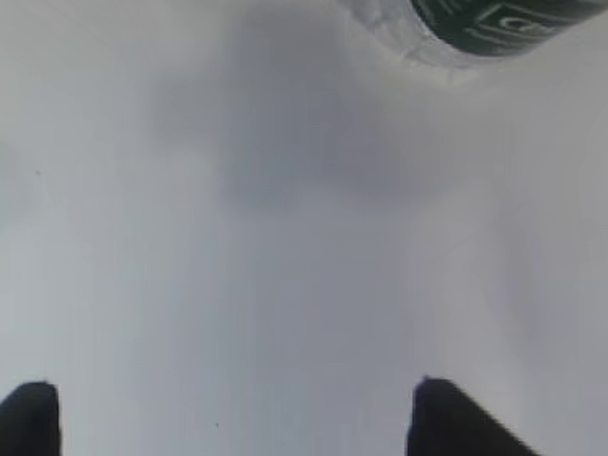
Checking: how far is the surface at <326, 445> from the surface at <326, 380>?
Approximately 2.1 centimetres
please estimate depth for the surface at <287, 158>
Approximately 25.9 centimetres
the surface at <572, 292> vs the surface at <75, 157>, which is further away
The surface at <572, 292>
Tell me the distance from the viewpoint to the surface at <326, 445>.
Approximately 25.8 centimetres
